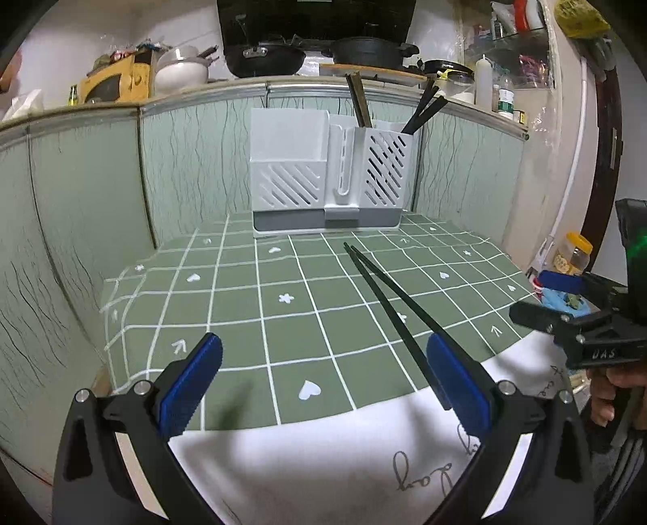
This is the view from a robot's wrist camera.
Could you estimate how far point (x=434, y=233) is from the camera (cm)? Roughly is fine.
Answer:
It's 42cm away.
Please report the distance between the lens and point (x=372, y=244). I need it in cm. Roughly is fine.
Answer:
About 35cm from the camera.
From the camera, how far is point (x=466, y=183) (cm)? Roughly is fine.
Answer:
68cm from the camera.
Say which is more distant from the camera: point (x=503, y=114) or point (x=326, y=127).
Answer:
Point (x=503, y=114) is further away.
